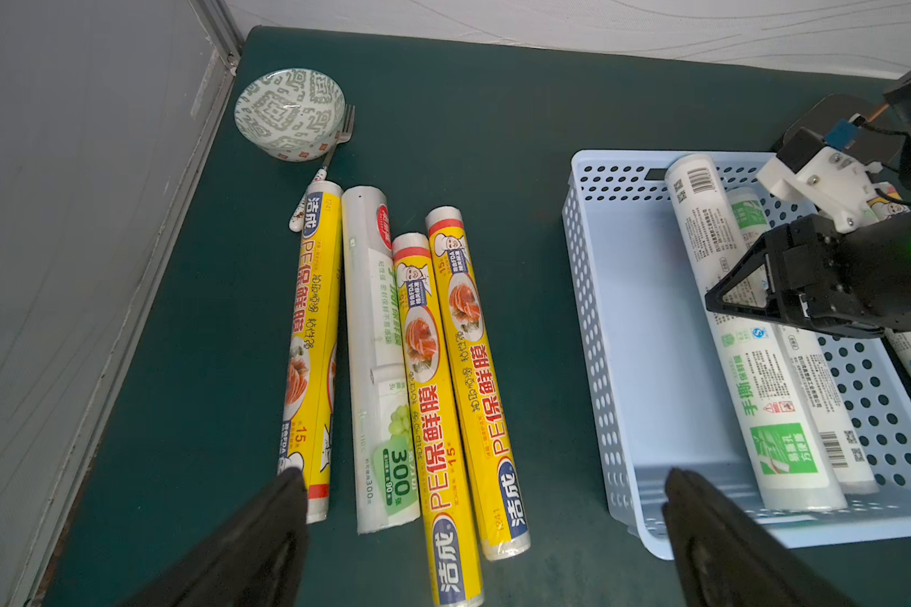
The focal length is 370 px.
Which side edge of the image is the white roll not nearer to than the yellow rolls, left or right?
left
If the white roll were knocked straight sideways toward the closer of the photo's left and right edges, which edge would it head for, right or left?
right
